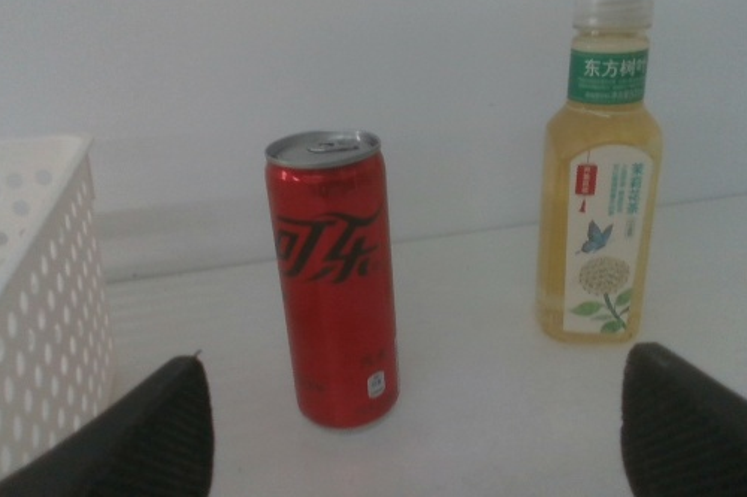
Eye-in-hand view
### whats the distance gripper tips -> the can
around 18.8 cm

